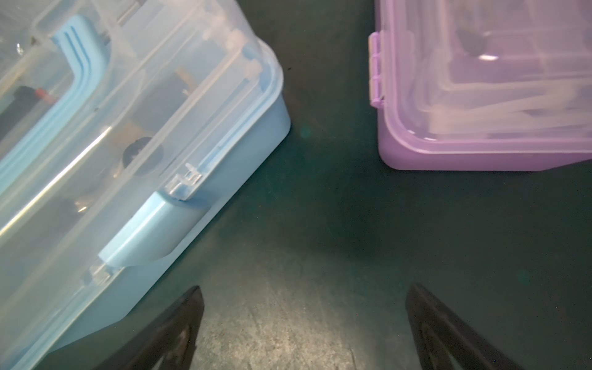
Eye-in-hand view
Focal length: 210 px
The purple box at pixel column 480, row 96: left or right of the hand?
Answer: right
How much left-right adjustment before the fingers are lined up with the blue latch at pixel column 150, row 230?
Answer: left 3.6 inches
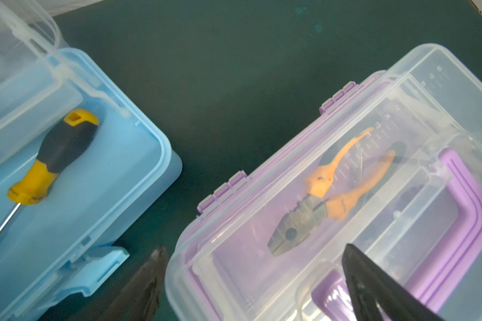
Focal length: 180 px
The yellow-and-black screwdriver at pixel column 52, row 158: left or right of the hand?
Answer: left
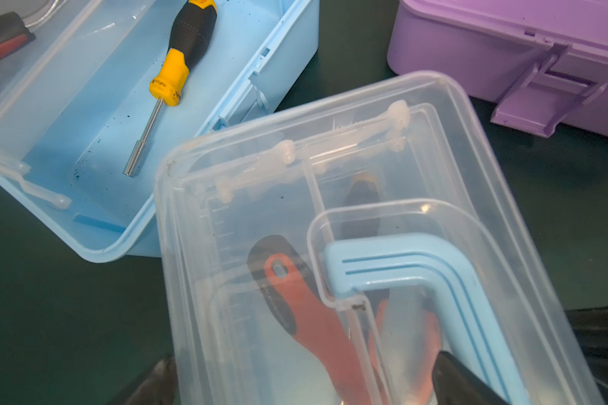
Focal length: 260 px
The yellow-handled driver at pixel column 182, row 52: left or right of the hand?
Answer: left
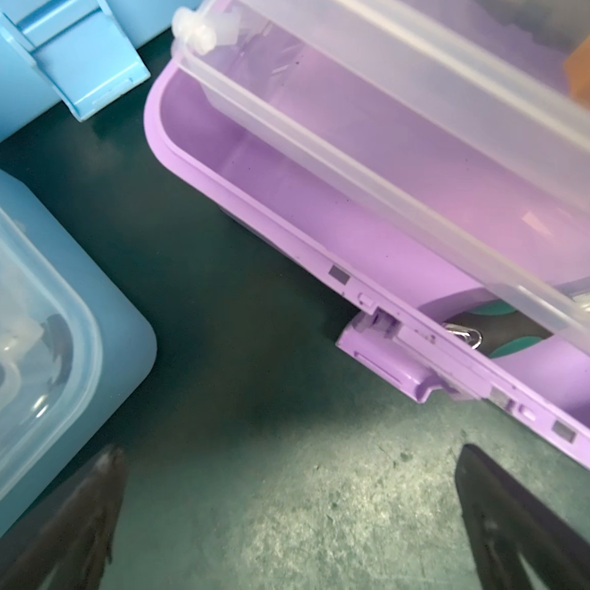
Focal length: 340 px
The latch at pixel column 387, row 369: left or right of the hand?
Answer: right
